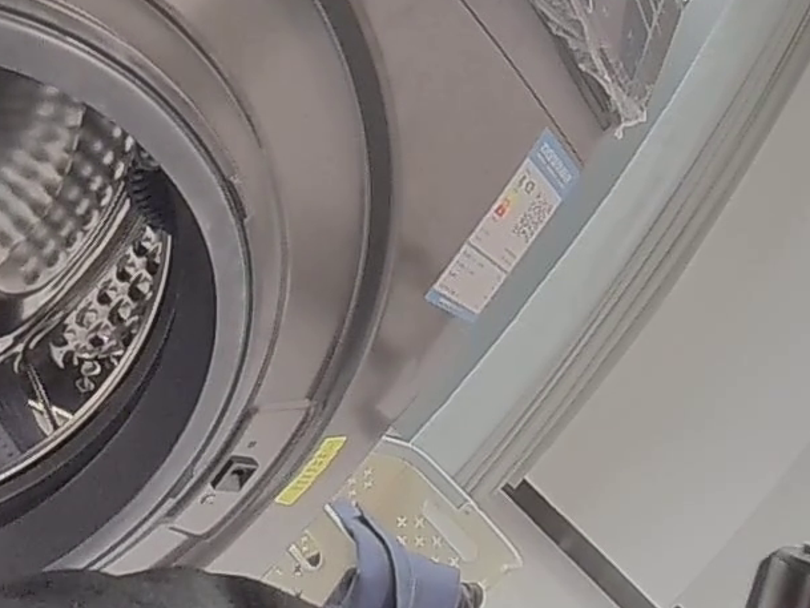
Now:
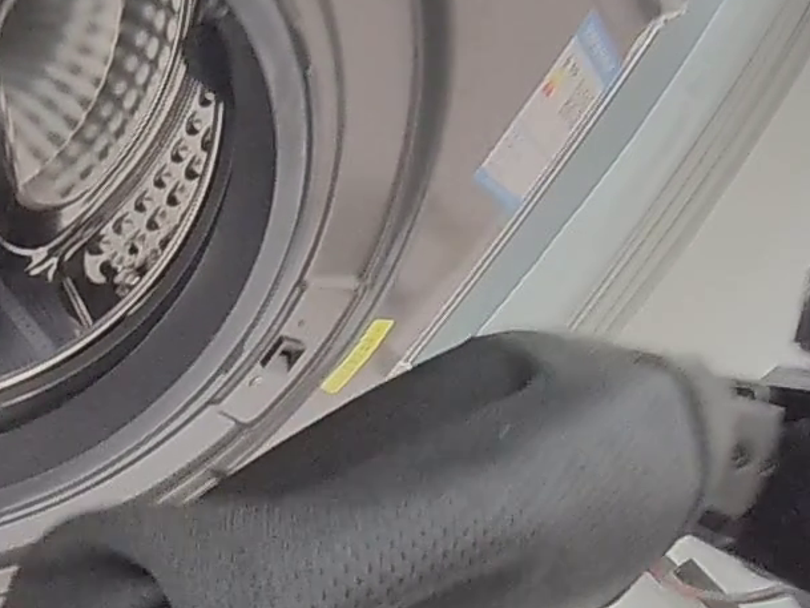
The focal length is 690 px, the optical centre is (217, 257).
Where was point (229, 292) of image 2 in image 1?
[176, 420]
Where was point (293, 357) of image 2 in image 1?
[245, 475]
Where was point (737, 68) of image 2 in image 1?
[712, 122]
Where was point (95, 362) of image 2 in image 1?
[49, 476]
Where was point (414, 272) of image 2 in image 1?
[364, 391]
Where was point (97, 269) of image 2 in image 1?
[63, 357]
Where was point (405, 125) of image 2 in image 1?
[349, 258]
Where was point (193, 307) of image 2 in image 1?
[141, 431]
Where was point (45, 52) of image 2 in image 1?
[7, 147]
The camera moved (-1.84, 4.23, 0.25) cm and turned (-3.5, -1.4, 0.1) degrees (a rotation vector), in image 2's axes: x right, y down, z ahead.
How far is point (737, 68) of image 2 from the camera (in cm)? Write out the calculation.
Match in image 1: (712, 122)
Lens distortion: too large to triangulate
Estimated depth ~ 156.9 cm
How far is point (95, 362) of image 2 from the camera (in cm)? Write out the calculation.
Match in image 1: (49, 476)
Lens distortion: too large to triangulate
Estimated depth ~ 38.8 cm
